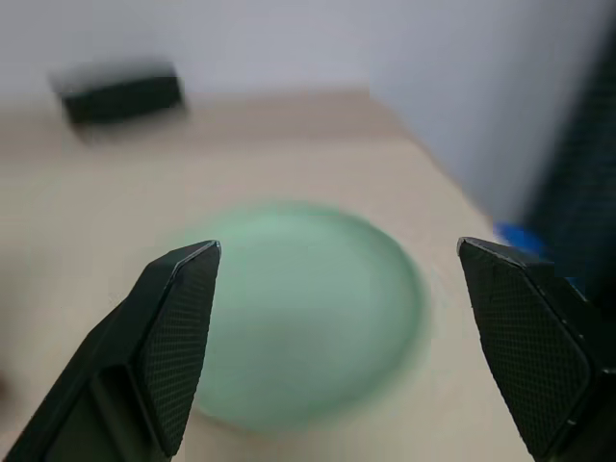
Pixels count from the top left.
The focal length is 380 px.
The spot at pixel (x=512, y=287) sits 8 cm from the camera.
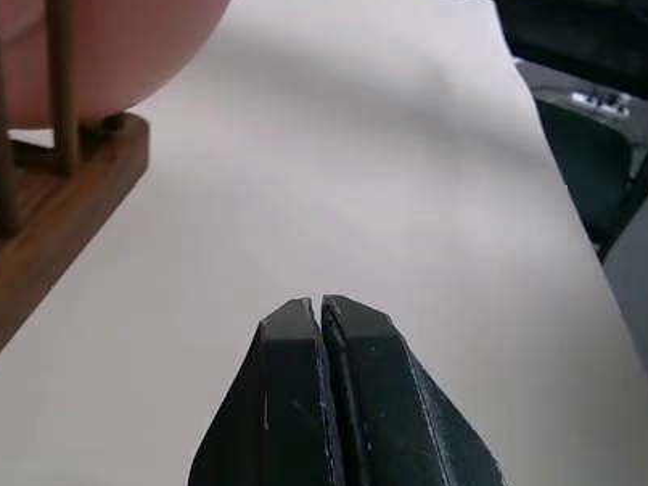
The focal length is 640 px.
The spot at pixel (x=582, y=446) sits 18 cm from the camera.
